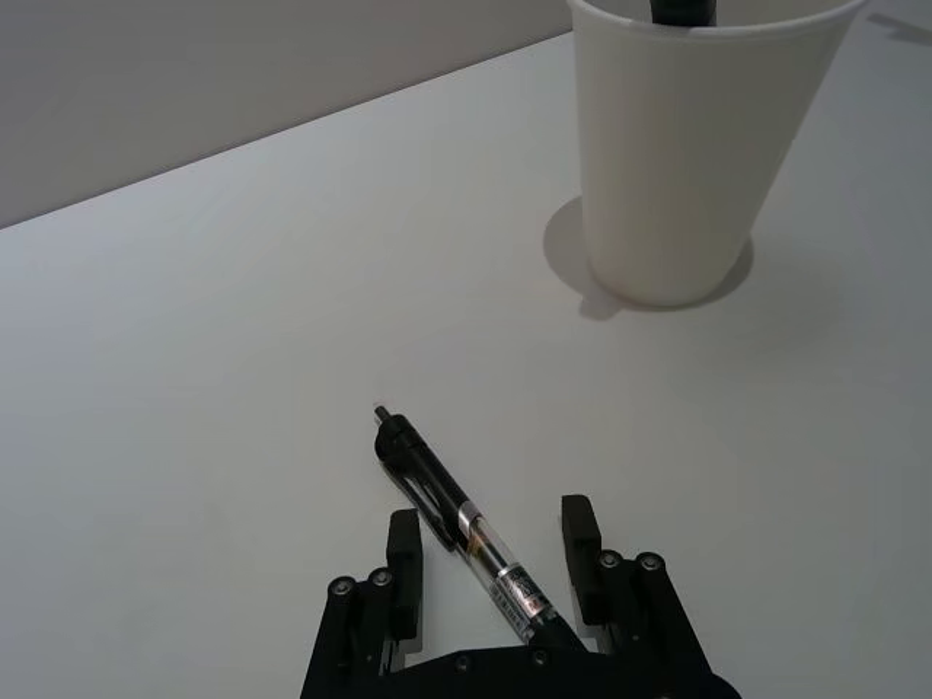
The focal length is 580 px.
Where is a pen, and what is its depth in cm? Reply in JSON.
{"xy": [409, 462], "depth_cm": 21.7}
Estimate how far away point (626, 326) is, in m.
0.267
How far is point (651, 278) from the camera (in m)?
0.259
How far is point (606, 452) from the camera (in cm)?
23.0
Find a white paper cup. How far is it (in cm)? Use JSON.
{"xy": [690, 112], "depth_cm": 18.3}
